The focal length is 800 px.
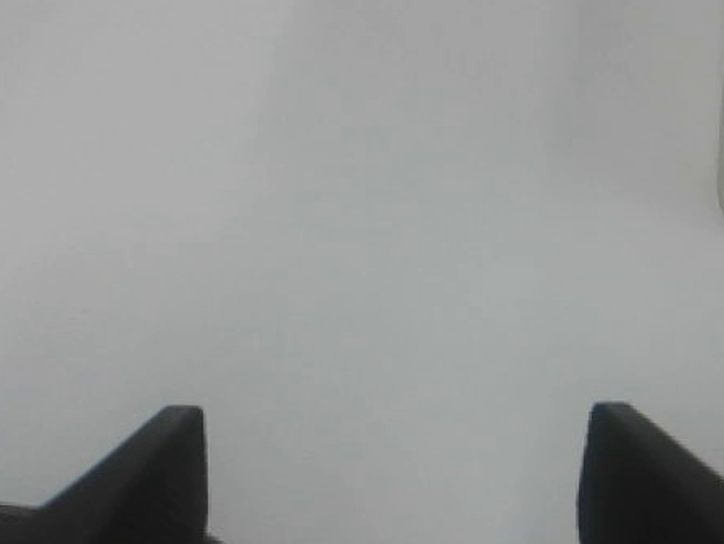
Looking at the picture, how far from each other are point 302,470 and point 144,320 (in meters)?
0.106

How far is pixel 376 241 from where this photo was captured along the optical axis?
1.312 ft

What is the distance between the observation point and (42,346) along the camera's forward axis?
381 mm

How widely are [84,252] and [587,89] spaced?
0.279m

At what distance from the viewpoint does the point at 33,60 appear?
0.481 metres

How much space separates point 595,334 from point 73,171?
281 mm

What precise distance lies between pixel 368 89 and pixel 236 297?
0.147 metres

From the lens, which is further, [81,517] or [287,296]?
[287,296]

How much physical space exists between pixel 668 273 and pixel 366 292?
0.469ft

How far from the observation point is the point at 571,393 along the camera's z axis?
35.2cm

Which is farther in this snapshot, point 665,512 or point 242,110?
point 242,110

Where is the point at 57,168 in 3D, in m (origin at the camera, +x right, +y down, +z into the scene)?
(-0.162, -0.055, 0.437)

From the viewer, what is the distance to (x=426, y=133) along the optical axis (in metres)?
0.433

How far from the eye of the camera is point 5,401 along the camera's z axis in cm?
36.8

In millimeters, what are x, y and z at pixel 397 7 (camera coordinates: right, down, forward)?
(22, -160, 486)

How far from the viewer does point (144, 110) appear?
1.490ft

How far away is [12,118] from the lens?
0.459 metres

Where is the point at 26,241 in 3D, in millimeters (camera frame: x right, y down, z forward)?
(-167, -16, 412)

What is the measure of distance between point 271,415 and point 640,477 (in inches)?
10.79

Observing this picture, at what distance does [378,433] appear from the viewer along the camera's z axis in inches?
13.75

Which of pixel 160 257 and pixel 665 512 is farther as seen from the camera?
pixel 160 257
